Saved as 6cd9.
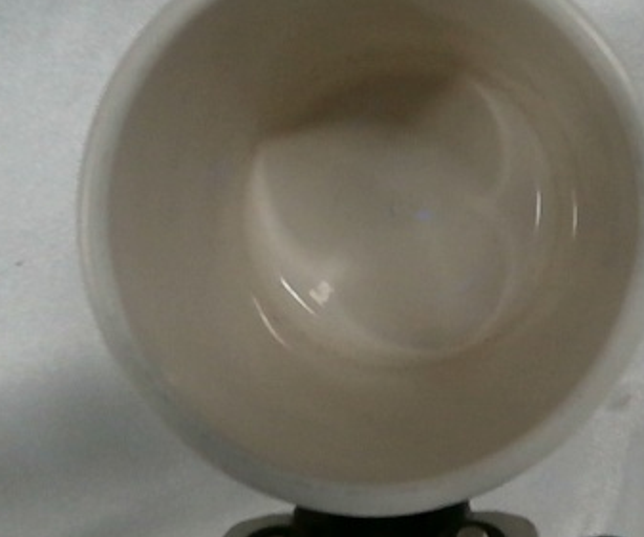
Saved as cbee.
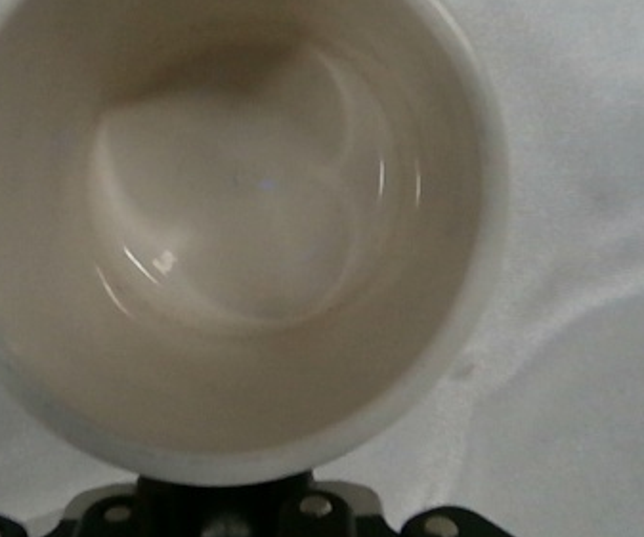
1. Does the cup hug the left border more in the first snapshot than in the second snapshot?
no
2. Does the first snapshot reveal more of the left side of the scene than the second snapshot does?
yes
